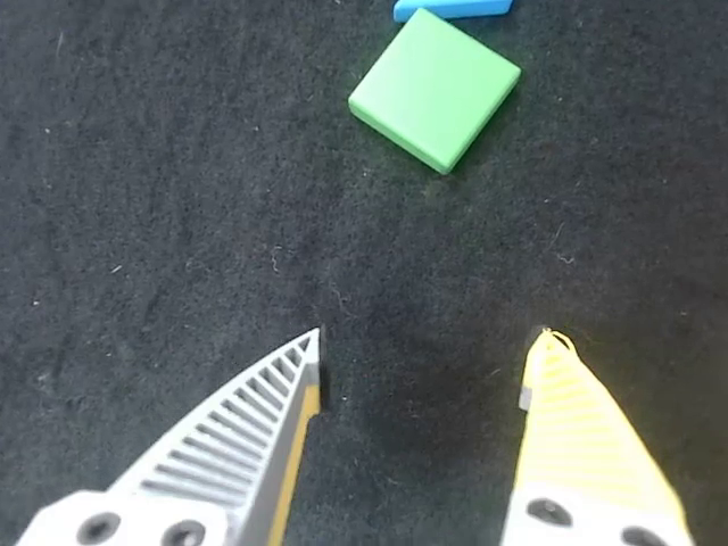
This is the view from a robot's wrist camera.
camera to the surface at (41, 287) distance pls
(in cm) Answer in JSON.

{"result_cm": 16}

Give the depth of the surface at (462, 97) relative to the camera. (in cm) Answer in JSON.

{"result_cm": 15}

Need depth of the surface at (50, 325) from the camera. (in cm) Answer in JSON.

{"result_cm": 16}

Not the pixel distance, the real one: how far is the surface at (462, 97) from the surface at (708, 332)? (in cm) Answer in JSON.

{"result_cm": 9}

